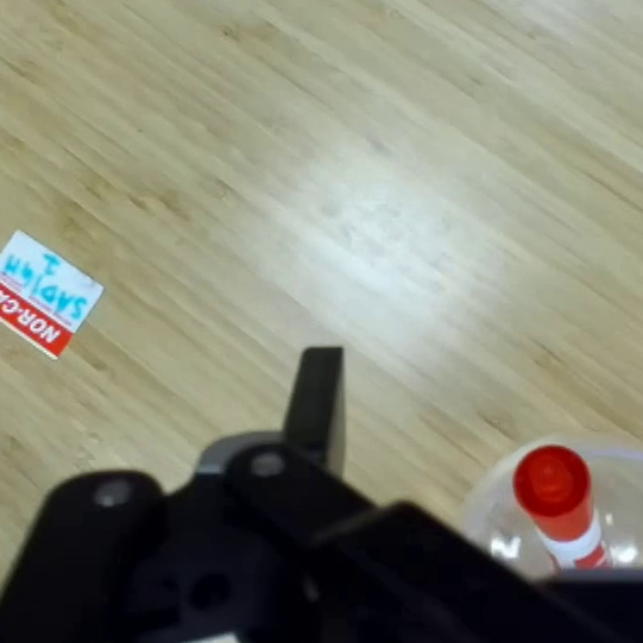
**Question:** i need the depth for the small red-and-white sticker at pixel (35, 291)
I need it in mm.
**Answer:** 384

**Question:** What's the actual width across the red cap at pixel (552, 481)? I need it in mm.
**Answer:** 17

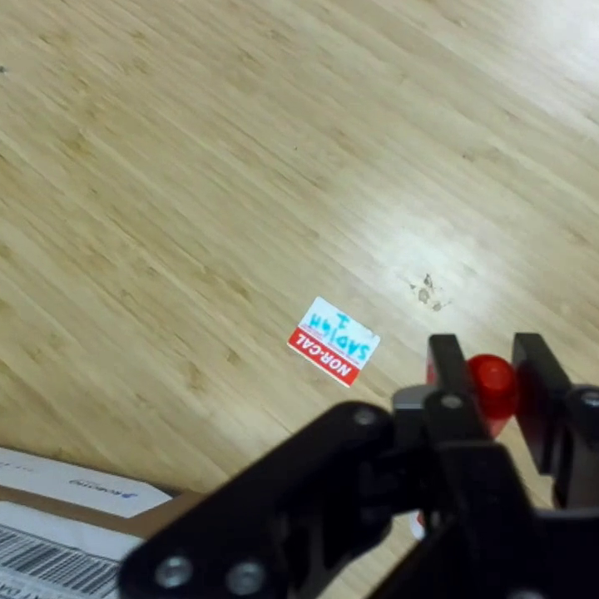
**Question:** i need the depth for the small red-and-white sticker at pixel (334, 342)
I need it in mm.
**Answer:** 388

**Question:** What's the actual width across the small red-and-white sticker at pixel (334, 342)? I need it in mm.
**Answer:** 50

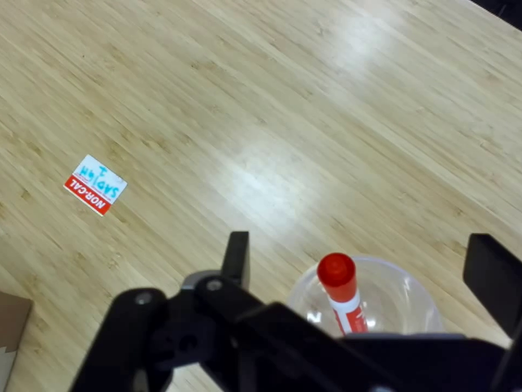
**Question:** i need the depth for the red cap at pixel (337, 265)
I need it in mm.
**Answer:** 187

